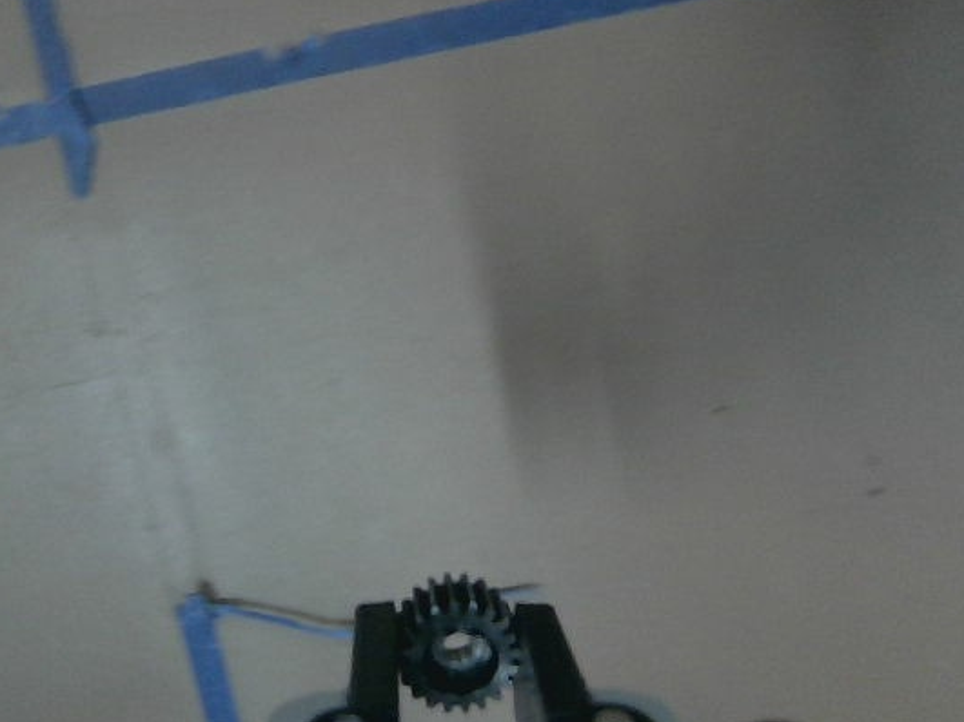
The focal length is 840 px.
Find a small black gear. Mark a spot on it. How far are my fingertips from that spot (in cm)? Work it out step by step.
Where the fingertips would meet: pixel (454, 657), depth ~ 16.0 cm
Small black gear: pixel (458, 648), depth ~ 14.7 cm
Forward = object depth - fingertip depth = 14.7 - 16.0 = -1.3 cm
Right of the fingertips ~ 0.0 cm
Down from the fingertips ~ -0.6 cm
Total distance = sqrt(forward**2 + right**2 + down**2) = sqrt((-1.3)**2 + 0.0**2 + (-0.6)**2) = 1.4 cm
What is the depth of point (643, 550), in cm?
23.3
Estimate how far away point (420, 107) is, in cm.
21.7
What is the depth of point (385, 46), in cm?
21.6
